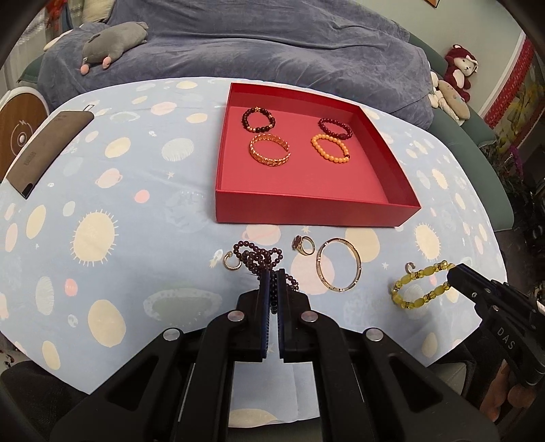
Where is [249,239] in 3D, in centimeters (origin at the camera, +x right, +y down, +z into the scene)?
(-2.3, 1.8, 20.7)

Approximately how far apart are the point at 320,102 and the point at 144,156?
0.305 meters

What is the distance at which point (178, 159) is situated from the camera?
242 mm

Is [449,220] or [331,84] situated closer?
[449,220]

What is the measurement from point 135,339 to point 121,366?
34mm

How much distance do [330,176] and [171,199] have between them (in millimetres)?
204

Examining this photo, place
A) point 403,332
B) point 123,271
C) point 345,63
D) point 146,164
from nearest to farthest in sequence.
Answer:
point 123,271, point 403,332, point 146,164, point 345,63

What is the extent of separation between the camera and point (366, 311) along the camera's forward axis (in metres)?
0.192

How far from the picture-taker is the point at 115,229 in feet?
0.588

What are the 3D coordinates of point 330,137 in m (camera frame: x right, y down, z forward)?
(0.096, -0.138, 0.321)

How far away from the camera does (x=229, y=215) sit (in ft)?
0.640

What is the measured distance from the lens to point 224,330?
6.9cm

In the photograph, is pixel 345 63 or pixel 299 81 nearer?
pixel 299 81

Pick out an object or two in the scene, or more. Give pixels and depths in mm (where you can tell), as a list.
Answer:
- yellow bracelet (420, 284)
- gold chain cuff (269, 154)
- ring (302, 244)
- gold hoop earring (231, 261)
- planet-print tablecloth (102, 203): 188 mm
- red box (306, 212): 203 mm

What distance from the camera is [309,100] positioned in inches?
12.88

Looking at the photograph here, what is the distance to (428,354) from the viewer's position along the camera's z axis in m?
0.170

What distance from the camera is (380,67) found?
0.866 m

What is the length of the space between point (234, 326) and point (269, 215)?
0.139 meters
